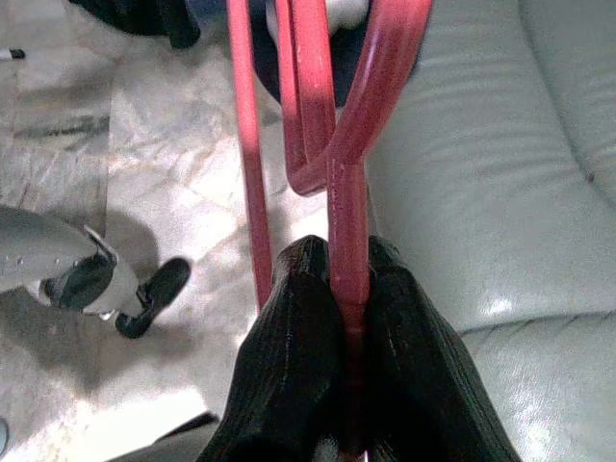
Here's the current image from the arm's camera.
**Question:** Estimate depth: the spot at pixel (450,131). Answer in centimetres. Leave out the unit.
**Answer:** 41.5

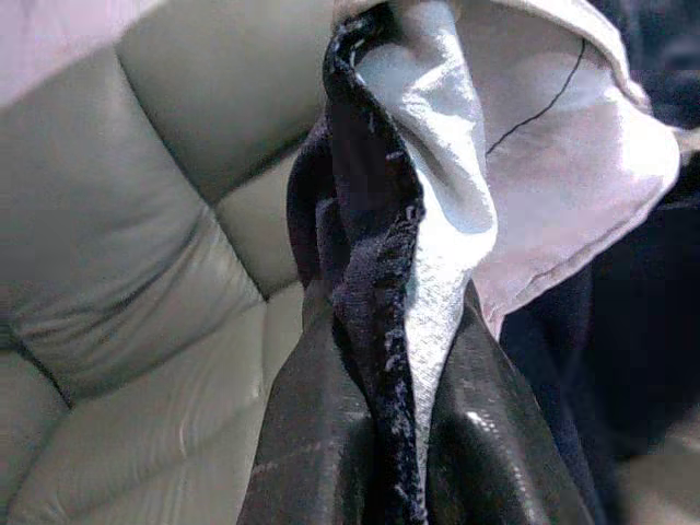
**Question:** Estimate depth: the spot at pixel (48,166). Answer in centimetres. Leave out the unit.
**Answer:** 81.4

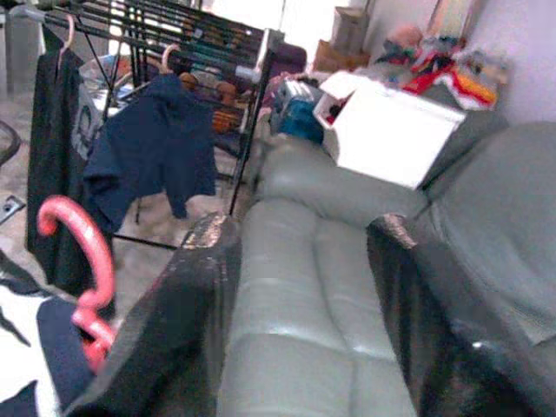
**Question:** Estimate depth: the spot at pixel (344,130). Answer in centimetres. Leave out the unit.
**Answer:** 110.6

